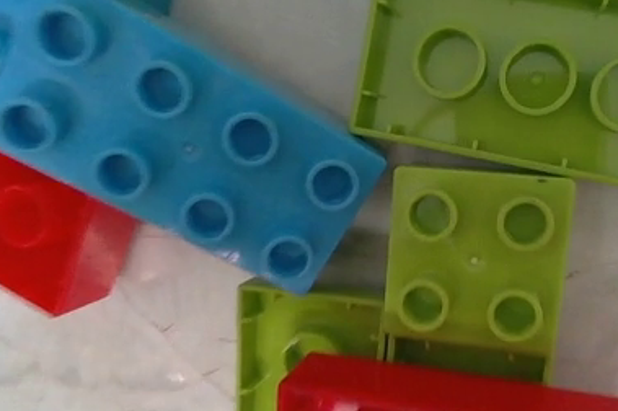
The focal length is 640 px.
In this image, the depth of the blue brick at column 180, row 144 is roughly 11.0 cm.
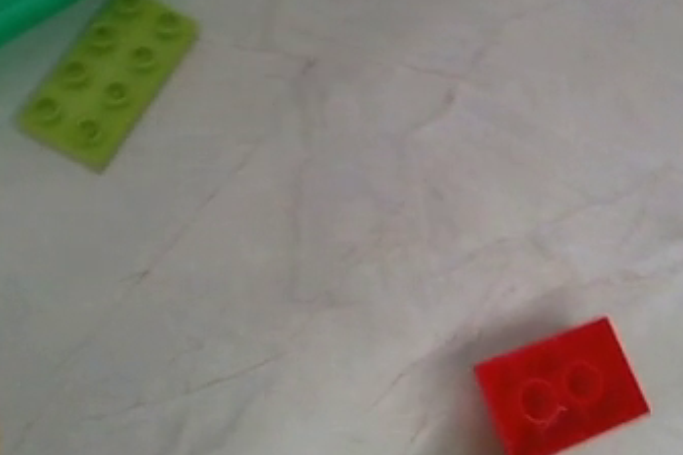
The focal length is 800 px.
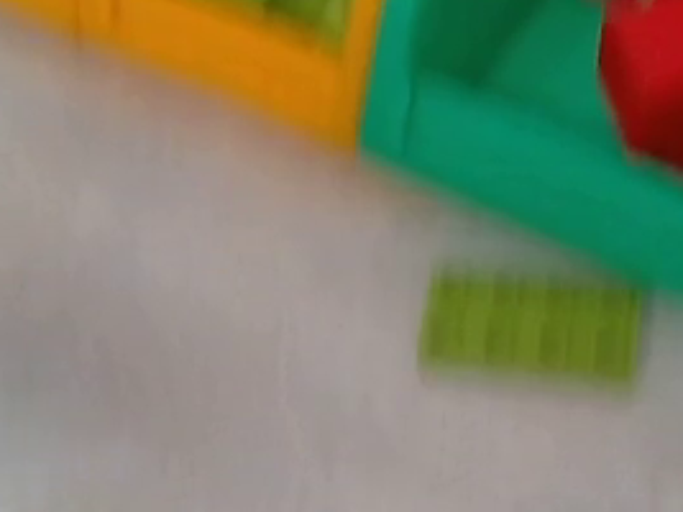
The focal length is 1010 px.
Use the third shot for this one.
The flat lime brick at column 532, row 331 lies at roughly 29.7 cm from the camera.
